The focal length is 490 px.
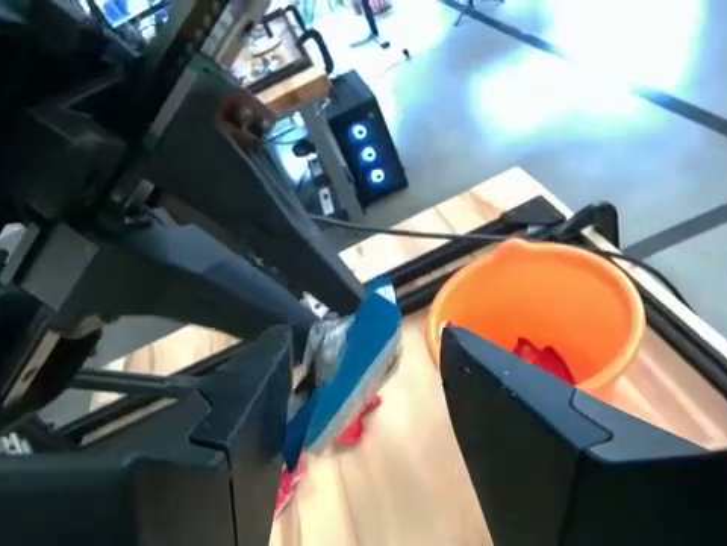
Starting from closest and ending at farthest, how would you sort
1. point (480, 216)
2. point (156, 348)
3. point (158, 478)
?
point (158, 478), point (480, 216), point (156, 348)

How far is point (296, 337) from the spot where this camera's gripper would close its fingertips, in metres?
0.03

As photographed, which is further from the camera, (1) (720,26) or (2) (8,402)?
(1) (720,26)

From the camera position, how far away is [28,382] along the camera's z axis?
0.14 meters

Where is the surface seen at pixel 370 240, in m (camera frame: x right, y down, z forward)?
(0.009, -0.052, 0.792)

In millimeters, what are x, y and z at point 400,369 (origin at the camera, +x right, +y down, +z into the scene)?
(43, 114, 588)

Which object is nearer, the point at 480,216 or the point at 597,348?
the point at 597,348

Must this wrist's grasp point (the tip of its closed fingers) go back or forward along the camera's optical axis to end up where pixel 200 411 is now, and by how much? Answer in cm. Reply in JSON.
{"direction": "back", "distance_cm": 4.4}

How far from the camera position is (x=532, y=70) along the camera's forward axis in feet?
9.31

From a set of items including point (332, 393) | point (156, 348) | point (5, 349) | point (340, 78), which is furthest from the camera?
point (340, 78)

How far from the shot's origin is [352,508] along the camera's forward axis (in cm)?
48.9

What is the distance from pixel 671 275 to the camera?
60.24 inches

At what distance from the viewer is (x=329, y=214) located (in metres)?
1.96

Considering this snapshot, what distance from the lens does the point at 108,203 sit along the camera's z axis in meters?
0.12

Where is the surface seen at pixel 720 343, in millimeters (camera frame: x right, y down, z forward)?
(327, 65, 469)

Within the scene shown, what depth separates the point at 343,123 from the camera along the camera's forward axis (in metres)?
2.13

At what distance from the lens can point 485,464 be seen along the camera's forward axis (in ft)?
0.29

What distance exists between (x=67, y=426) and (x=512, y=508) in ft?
2.49

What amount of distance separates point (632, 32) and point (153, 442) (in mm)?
3296

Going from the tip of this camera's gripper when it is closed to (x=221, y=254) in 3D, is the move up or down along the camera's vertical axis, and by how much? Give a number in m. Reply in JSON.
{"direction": "up", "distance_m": 0.023}

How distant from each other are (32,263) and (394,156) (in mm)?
2260

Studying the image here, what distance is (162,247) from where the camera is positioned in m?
0.12

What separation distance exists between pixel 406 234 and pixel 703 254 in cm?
124.4

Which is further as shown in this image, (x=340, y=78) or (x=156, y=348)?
(x=340, y=78)

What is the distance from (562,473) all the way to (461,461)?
452 mm

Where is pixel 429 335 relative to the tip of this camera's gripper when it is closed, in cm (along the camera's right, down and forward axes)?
(5.3, 3.7, 32.6)

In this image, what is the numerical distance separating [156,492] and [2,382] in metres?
0.13
